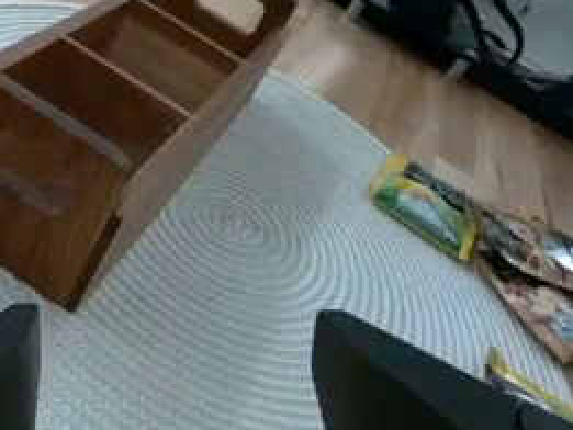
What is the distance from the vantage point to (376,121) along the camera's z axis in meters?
0.52

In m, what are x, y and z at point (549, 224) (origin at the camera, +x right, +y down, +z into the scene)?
(0.169, 0.007, 0.520)

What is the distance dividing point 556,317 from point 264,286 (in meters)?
0.18

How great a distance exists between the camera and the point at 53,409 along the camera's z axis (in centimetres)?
20.6

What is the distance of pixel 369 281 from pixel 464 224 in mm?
110

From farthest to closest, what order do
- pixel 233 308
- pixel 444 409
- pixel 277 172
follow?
pixel 277 172, pixel 233 308, pixel 444 409

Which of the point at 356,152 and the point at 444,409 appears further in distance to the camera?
the point at 356,152

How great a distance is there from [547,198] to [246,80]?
311mm

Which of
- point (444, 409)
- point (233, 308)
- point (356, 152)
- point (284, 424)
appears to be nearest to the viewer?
point (444, 409)

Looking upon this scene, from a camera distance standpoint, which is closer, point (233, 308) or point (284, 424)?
point (284, 424)

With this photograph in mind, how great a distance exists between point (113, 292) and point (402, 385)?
0.19 m

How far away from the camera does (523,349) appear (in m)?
0.37

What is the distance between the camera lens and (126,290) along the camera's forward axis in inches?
10.15

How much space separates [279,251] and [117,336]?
0.10 meters

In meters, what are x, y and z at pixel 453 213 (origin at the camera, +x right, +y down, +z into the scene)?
(0.091, -0.001, 0.435)

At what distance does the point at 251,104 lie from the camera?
16.48 inches

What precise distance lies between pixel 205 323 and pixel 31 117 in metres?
0.10

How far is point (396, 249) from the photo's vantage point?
0.38 m

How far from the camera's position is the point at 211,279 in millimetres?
288

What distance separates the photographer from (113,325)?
0.796 ft

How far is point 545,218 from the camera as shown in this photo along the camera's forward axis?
528mm

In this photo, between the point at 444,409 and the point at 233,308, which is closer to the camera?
the point at 444,409

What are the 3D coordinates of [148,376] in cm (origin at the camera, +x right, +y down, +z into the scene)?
(-4.7, 5.4, 23.4)
